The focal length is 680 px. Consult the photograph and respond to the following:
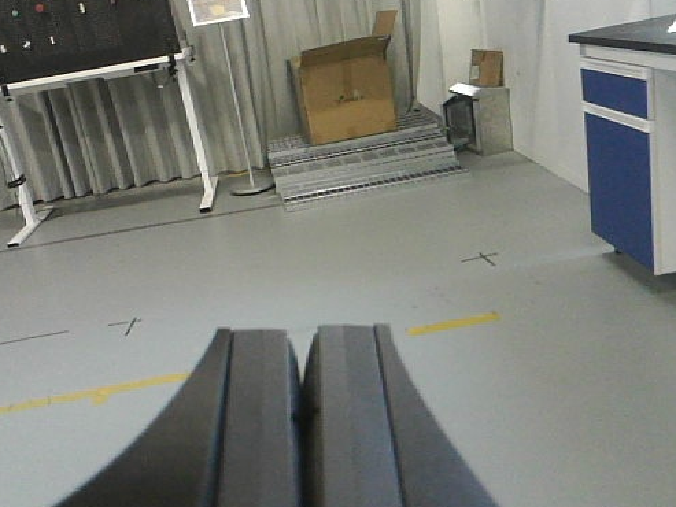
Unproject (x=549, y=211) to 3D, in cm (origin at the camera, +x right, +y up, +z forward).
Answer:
(87.2, 17.6, 286.1)

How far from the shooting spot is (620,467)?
4.819 ft

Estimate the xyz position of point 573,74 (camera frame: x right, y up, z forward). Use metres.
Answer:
(0.988, 0.754, 2.868)

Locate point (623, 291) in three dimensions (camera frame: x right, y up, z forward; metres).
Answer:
(0.868, -0.111, 2.148)

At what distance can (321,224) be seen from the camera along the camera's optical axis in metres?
3.133

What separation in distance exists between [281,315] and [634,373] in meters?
1.081

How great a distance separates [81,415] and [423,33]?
3.117 meters

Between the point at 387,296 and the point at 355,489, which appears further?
the point at 387,296

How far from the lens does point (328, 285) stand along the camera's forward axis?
2497 millimetres

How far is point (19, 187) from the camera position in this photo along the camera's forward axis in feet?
12.157

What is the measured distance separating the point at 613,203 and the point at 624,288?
0.265 metres

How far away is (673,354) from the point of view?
180.7cm

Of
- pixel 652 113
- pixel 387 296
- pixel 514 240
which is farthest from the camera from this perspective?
pixel 514 240

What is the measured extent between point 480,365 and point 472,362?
0.027m

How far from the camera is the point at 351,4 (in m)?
4.067

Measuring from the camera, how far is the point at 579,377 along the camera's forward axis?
1.776 metres

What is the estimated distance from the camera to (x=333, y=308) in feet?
7.612

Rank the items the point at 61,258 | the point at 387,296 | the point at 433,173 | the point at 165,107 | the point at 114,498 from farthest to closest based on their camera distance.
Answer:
1. the point at 165,107
2. the point at 433,173
3. the point at 61,258
4. the point at 387,296
5. the point at 114,498

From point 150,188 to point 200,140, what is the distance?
69.4 cm

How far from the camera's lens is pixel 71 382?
209.9 cm

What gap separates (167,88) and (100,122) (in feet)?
1.525

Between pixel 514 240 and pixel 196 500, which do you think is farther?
pixel 514 240

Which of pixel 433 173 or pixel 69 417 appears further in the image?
pixel 433 173
